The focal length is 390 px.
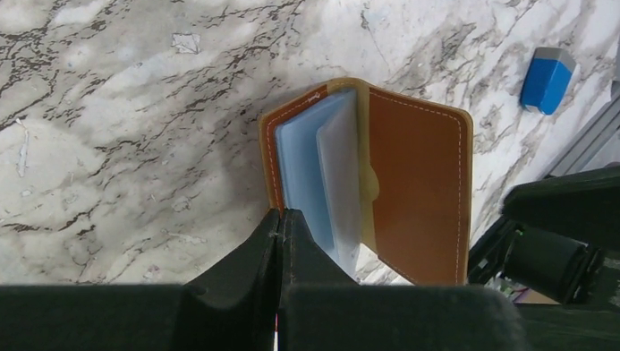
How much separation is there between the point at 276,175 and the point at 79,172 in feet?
0.248

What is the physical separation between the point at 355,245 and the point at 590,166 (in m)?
0.476

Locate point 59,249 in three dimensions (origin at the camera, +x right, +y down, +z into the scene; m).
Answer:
(-0.096, 0.028, 0.145)

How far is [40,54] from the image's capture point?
0.404ft

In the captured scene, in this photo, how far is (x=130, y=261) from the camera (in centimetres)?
16.5

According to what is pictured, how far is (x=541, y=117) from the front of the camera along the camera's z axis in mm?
391

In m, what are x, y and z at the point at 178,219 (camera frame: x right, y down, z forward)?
(-0.059, 0.020, 0.173)

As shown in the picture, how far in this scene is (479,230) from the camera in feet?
1.247

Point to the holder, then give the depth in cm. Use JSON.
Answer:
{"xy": [420, 177], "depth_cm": 17.9}

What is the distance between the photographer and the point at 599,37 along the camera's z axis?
1.391ft

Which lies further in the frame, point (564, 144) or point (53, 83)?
point (564, 144)

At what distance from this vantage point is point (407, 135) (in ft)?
0.572

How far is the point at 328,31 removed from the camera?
7.60 inches

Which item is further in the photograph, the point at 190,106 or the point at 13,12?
the point at 190,106

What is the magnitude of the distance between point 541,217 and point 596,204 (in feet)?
0.063

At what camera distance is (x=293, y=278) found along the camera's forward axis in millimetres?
82

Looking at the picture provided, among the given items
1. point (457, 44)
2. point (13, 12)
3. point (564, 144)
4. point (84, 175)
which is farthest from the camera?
point (564, 144)

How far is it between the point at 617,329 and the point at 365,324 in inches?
4.51
